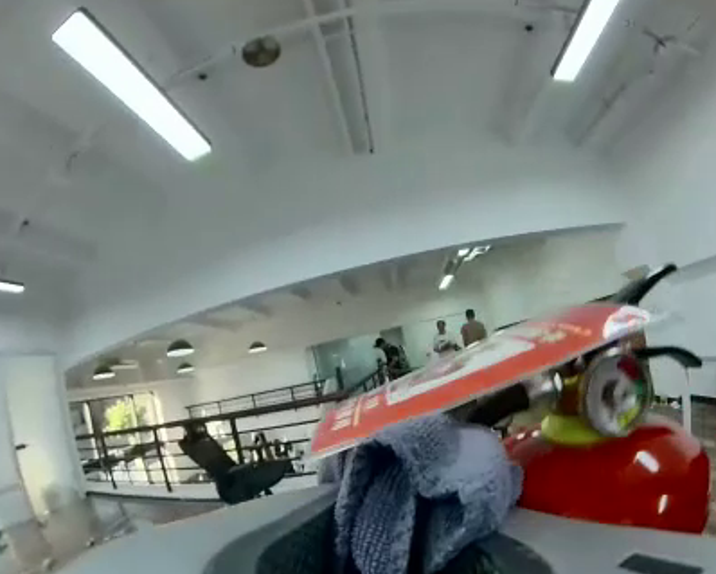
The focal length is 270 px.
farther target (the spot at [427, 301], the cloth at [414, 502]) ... The spot at [427, 301].
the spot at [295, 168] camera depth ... 3.03 m.
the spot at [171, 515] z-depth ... 1.97 m.
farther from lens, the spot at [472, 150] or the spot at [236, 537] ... The spot at [472, 150].
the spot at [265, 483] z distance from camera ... 1.84 m.
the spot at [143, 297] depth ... 3.02 m.
